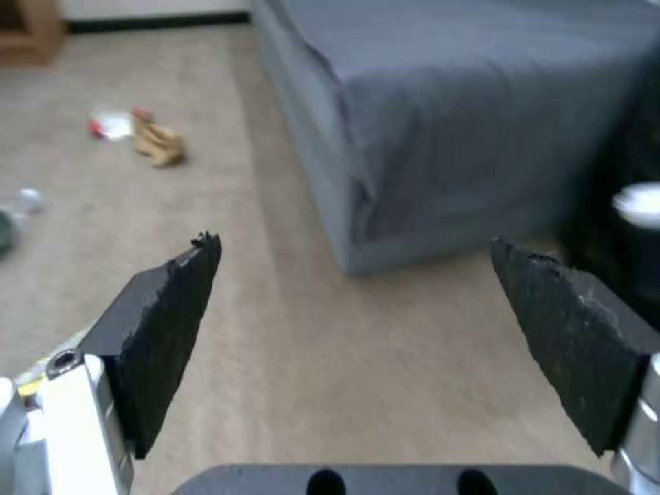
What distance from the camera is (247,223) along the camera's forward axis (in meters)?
0.74

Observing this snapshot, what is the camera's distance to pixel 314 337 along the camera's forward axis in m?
0.56

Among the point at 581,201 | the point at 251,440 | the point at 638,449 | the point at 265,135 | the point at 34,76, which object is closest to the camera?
the point at 638,449

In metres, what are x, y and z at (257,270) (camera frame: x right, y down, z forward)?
(-0.144, 0.032, 0.650)

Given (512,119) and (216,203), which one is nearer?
(512,119)

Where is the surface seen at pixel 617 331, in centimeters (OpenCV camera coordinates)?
(6.5, 1.4, 7.6)

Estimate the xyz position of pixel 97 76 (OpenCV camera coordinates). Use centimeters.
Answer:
(-86.3, -47.5, 122.3)

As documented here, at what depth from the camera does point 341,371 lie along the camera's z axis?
0.52 m

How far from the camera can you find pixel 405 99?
1.437ft

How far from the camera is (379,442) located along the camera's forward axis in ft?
1.51

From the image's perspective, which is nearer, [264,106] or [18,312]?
[18,312]

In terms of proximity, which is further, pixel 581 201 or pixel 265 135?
pixel 265 135

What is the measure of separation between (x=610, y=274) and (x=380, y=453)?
1.640ft

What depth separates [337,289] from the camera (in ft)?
2.06

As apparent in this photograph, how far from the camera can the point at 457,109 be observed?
1.530 ft

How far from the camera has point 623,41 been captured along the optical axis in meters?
0.56

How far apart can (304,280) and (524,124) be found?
0.42 metres

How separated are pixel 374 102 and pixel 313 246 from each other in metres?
0.32

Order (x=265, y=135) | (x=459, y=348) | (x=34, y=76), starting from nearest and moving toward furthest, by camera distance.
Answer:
1. (x=459, y=348)
2. (x=265, y=135)
3. (x=34, y=76)

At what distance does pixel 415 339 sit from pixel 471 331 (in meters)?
0.10

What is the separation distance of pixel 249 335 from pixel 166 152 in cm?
50.6

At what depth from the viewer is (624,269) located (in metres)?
0.58

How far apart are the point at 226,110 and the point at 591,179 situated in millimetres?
978
